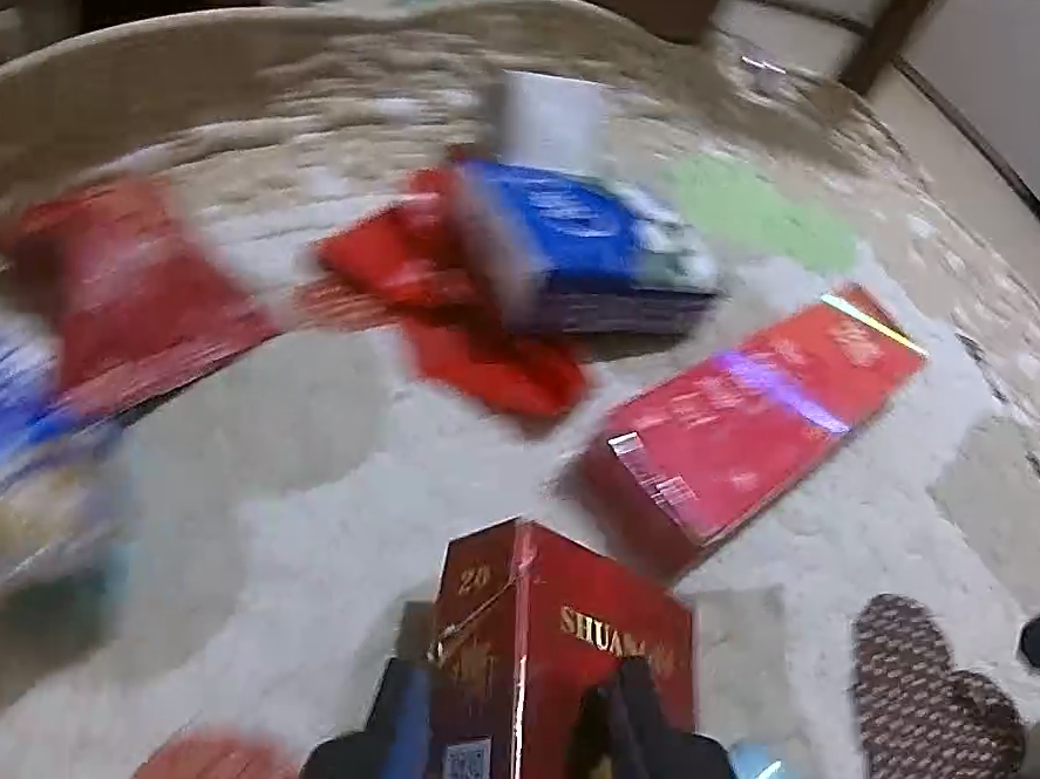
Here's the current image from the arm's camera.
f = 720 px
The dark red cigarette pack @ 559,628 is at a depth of 5.0in.
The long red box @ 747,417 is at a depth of 7.3in.
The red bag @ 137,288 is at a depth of 6.3in.
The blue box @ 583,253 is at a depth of 7.2in.
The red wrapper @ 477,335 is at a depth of 7.7in.
